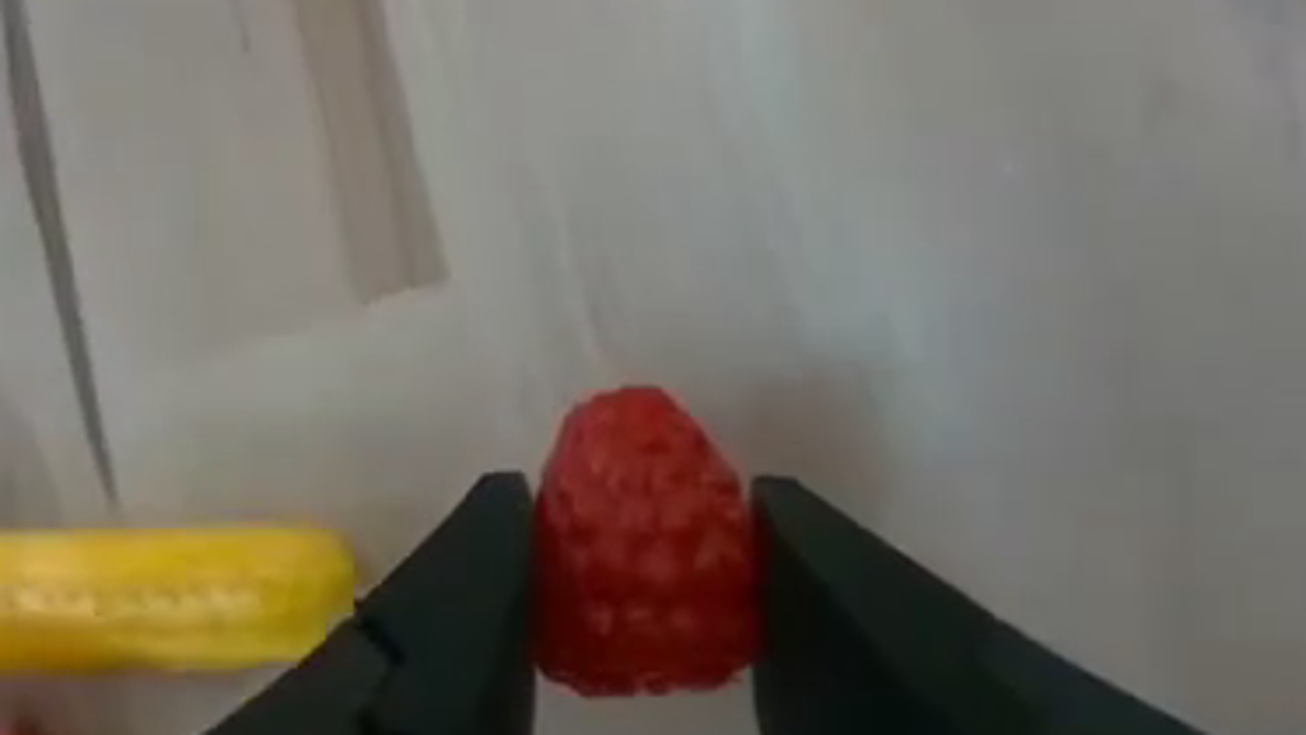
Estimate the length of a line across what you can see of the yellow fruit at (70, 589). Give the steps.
Real span ≈ 1.5 cm
Edges: (70, 533), (70, 670)
Span in the image = 670 − 533 = 137 px
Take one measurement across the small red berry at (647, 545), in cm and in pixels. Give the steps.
Real span ≈ 2.7 cm
Edges: (647, 390), (647, 691)
Span in the image = 691 − 390 = 301 px
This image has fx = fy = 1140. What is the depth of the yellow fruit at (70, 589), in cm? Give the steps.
Distance from the camera = focal length × real span ÷ span in the image = 1140 × 1.5 ÷ 137 = 12.5 cm
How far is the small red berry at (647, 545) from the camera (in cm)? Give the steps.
Distance from the camera = focal length × real span ÷ span in the image = 1140 × 2.7 ÷ 301 = 10.2 cm
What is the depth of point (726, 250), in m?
0.123
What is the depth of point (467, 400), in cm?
12.5
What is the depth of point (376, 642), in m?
0.072
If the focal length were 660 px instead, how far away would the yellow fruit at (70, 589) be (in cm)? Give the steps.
Distance from the camera = focal length × real span ÷ span in the image = 660 × 1.5 ÷ 137 = 7.2 cm
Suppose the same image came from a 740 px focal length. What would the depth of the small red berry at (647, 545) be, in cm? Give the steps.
Distance from the camera = focal length × real span ÷ span in the image = 740 × 2.7 ÷ 301 = 6.6 cm
